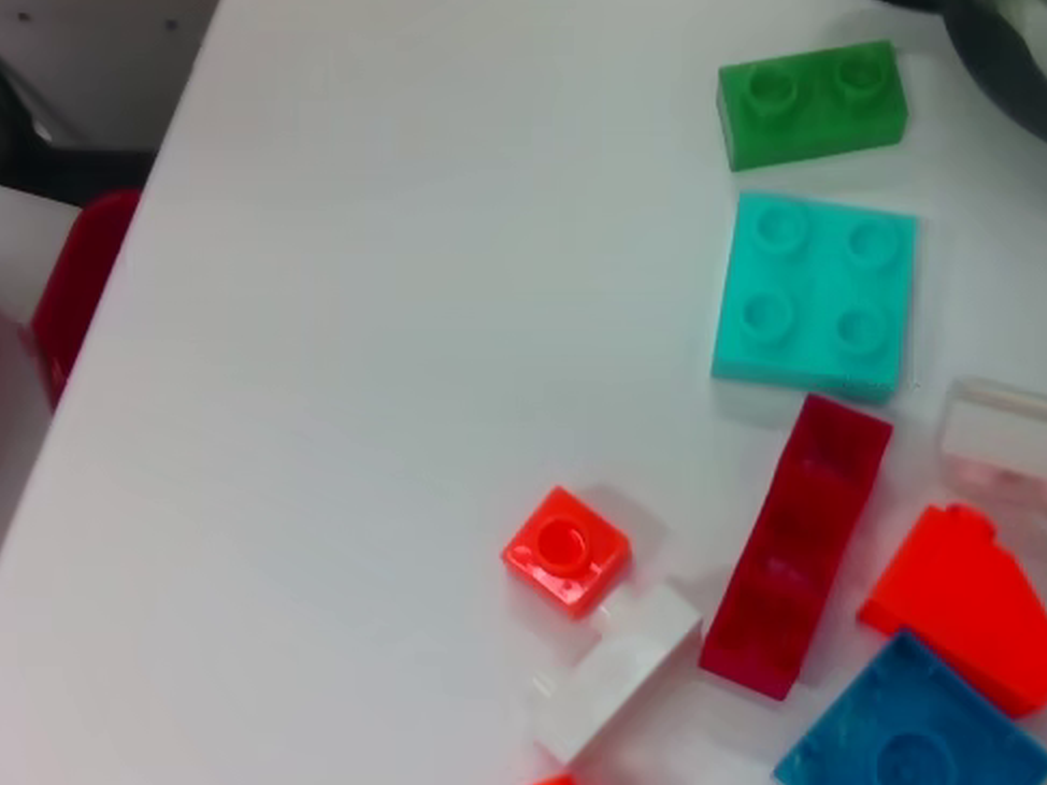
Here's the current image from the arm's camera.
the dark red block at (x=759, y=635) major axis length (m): 0.050
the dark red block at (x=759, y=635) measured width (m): 0.015
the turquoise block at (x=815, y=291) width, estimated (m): 0.031
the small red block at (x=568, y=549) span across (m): 0.017
